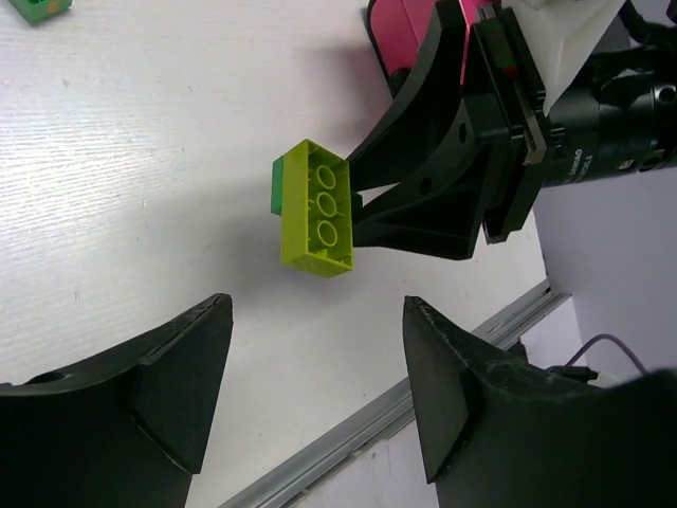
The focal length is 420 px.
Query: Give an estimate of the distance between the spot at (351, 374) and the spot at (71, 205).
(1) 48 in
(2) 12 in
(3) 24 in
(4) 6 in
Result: (2) 12 in
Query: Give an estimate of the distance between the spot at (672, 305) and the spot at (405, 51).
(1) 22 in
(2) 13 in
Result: (1) 22 in
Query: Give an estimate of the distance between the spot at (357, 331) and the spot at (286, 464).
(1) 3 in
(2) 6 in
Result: (2) 6 in
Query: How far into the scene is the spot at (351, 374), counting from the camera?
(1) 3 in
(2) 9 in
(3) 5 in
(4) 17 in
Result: (4) 17 in
